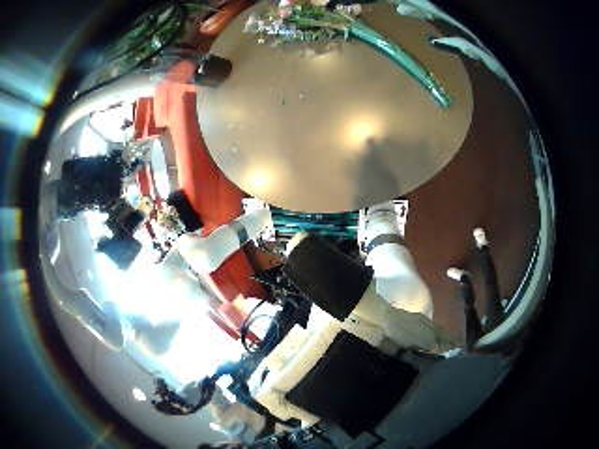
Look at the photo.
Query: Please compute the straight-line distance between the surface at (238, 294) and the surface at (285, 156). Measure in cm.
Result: 192.7 cm
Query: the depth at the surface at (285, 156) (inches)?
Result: 13.9 in
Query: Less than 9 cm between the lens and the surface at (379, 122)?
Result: No
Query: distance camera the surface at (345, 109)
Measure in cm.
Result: 24.2 cm
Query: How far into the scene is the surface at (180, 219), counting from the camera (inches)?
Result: 33.8 in
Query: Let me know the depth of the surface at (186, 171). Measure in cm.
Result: 80.2 cm
